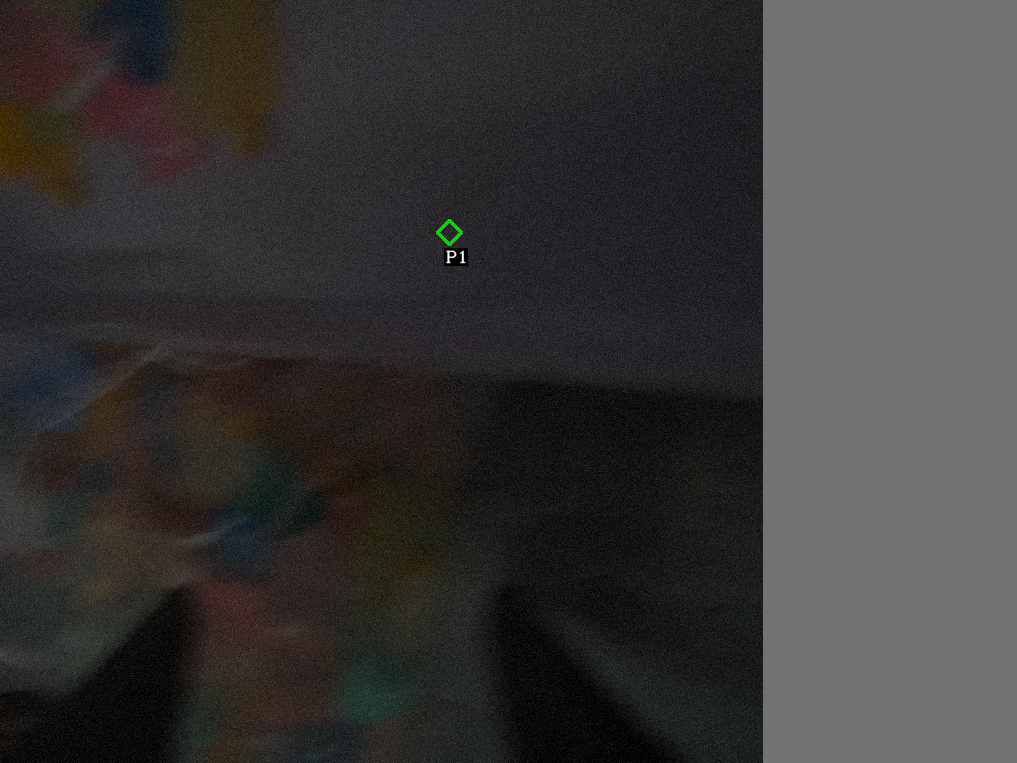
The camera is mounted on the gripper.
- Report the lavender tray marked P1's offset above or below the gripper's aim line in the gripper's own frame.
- About 7.3 cm up.
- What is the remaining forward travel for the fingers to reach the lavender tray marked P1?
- About 2.5 cm.
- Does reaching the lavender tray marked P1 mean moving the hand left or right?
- Looks like right.
